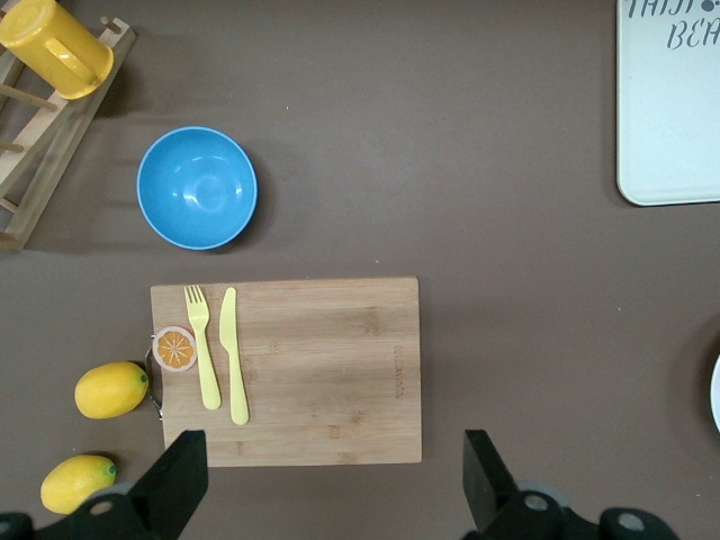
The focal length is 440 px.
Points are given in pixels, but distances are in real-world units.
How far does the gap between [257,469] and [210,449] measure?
6.6cm

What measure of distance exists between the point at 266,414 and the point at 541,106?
0.507 meters

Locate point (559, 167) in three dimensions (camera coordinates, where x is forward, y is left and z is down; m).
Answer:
(0.526, -0.237, -0.131)

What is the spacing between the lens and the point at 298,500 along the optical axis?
1.886 feet

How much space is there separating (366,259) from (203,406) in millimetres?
278

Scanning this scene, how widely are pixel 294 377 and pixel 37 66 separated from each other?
1.395ft

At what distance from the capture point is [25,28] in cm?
40.8

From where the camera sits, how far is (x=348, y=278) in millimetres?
542

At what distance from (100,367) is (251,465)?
0.222m

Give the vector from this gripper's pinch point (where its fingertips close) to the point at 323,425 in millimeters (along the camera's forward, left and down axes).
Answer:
(385, 41, 128)

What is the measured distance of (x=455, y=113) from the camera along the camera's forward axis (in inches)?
20.52

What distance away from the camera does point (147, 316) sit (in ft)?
1.813

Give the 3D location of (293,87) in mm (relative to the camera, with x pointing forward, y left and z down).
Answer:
(521, 85, -225)

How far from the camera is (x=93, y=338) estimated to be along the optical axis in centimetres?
55.7

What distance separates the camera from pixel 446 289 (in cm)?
54.3

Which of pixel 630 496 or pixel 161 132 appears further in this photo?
pixel 630 496

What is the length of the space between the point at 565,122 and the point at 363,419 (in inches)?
17.27

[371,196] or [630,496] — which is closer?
[371,196]

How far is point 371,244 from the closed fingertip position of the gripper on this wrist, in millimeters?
388

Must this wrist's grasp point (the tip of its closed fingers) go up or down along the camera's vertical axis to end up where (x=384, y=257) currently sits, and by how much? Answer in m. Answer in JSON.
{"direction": "up", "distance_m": 0.084}

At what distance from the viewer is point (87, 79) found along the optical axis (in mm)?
440

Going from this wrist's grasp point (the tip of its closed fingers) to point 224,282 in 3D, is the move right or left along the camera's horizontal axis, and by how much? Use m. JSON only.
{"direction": "left", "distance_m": 0.160}

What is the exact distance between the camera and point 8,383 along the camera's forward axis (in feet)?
1.856

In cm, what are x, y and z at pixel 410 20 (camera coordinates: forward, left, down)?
(51.2, -5.5, -30.0)
